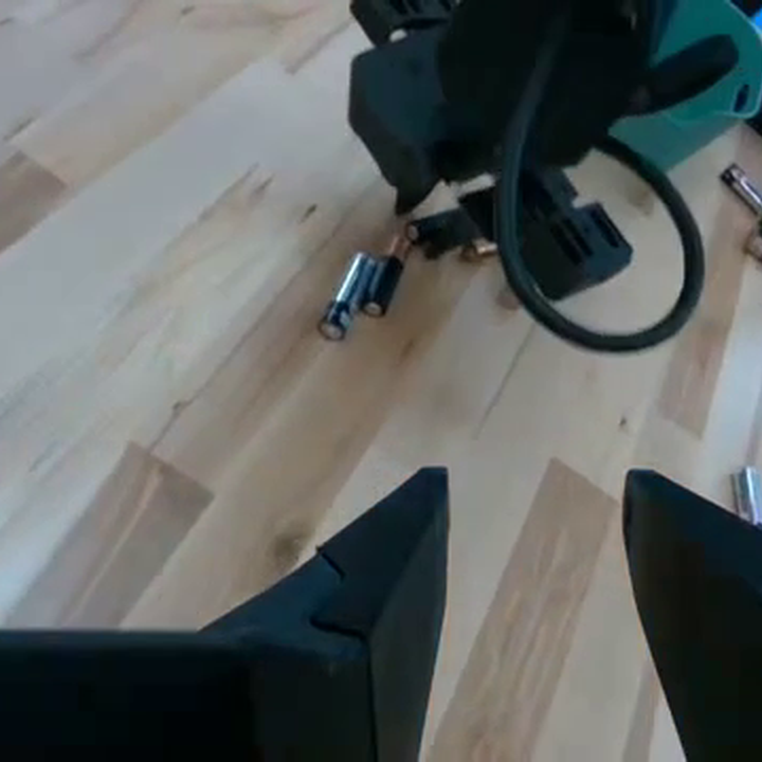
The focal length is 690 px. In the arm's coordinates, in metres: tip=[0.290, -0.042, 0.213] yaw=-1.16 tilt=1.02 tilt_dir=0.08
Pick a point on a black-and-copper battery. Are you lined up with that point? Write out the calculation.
Black-and-copper battery: pixel (337, 316)
Going straight down, the gripper lands at: (249, 702)
Offset right in the picture: about 0.006 m
Offset up in the picture: about 0.173 m
Picture right, in the arm's axes = (cos(yaw), sin(yaw)) = (cos(-1.16), sin(-1.16)) = (0.399, -0.917)
Picture up, in the arm's axes = (-sin(yaw), cos(yaw)) = (0.917, 0.399)
Move = offset right * picture right + offset up * picture up = 0.006 * (0.399, -0.917) + 0.173 * (0.917, 0.399) = (0.161, 0.064) m
Target = tip + move = (0.290, -0.042) + (0.161, 0.064) = (0.451, 0.022) m
Length of the move = sqrt(0.161^2 + 0.064^2) = 0.173 m
Lined up (within 0.02 m)? 0.173 >= 0.02, so no
